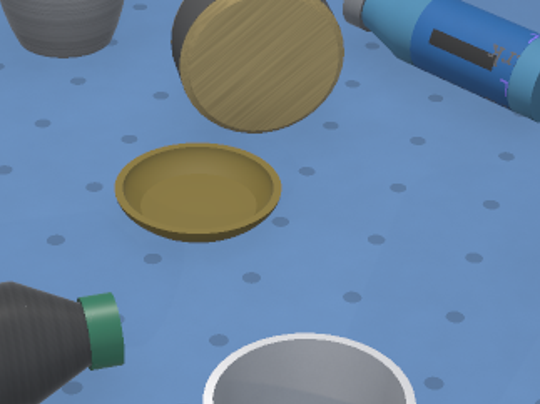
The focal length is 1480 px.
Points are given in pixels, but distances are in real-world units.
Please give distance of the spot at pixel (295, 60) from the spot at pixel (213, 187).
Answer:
8.0 cm.
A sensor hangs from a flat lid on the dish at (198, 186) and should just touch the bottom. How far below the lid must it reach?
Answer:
1.1 cm.
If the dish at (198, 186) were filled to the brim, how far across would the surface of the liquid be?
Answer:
7.2 cm.
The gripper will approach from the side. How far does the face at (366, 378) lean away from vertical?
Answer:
6 degrees.
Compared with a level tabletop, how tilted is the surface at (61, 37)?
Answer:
73 degrees.
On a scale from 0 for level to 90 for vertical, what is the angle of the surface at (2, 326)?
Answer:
32 degrees.
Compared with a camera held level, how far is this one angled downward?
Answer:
34 degrees.
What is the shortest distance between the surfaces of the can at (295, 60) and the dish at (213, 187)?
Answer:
2.2 cm.
